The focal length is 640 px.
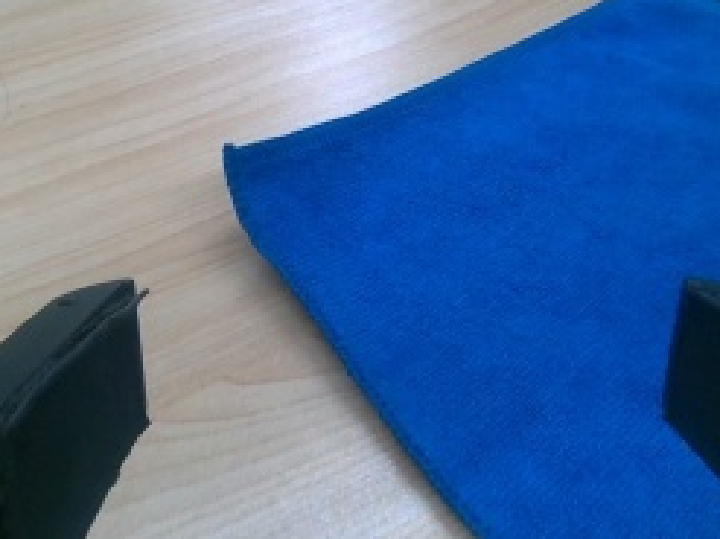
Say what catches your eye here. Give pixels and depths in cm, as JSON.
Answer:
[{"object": "cloth", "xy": [625, 202], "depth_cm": 23.9}]

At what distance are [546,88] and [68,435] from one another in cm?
25.4

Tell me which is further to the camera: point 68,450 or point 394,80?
point 394,80

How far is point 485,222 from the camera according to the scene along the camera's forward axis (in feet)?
0.744

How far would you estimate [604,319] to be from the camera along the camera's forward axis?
20.6cm

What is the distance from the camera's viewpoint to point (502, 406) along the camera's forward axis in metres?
0.185

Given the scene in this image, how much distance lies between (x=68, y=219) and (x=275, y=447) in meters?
0.108

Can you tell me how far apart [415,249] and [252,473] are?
0.092 meters

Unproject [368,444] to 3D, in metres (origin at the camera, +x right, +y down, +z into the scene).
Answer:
(0.002, 0.049, 0.175)

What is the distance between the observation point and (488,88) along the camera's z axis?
10.73 inches

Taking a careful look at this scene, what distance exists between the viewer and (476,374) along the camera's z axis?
0.190m

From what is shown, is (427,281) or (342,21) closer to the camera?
(427,281)

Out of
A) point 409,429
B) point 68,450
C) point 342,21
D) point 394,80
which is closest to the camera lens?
point 68,450

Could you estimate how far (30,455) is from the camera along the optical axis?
0.064 meters

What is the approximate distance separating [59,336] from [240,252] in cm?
13.6

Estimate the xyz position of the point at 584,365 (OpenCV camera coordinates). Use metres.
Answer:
(0.068, 0.029, 0.195)

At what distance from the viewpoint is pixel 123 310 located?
0.087 metres

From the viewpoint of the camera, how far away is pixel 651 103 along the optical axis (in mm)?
278
